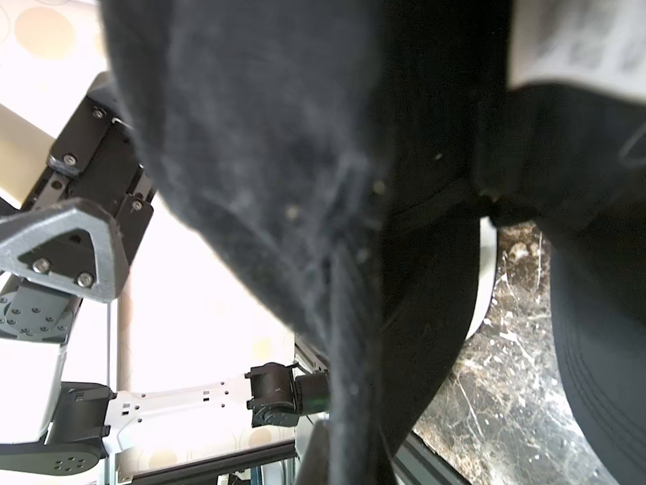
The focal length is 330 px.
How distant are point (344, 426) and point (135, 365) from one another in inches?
34.25

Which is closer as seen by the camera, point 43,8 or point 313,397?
point 313,397

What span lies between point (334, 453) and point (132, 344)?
0.86 metres

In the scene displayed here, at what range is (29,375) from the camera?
353 millimetres

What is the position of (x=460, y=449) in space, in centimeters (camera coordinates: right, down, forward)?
(12.7, 17.6, 29.6)

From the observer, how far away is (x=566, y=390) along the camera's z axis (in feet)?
0.64

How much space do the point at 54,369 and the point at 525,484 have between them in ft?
1.45

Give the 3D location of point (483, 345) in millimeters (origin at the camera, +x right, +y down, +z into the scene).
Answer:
(135, 80, 269)

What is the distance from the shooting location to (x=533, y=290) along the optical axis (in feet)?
0.74

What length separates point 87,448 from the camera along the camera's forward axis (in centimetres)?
44.0

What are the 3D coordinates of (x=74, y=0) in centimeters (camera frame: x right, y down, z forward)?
(-53.9, -49.3, 76.8)

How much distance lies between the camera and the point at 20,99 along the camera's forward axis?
29.02 inches

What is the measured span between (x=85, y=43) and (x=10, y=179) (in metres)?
0.74

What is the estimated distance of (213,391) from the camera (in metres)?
0.53

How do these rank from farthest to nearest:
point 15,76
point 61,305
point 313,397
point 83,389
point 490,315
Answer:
point 15,76
point 313,397
point 83,389
point 61,305
point 490,315

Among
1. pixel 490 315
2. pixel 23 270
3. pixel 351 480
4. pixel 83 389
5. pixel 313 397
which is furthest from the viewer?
pixel 313 397

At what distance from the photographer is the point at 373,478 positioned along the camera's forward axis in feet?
0.20

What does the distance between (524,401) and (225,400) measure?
0.43 m

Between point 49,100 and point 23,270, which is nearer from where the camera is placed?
point 23,270

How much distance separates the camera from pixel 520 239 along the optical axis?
0.773 feet

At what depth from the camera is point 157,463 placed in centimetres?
78.2

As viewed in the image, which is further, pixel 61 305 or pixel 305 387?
pixel 305 387

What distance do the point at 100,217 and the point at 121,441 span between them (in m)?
0.43
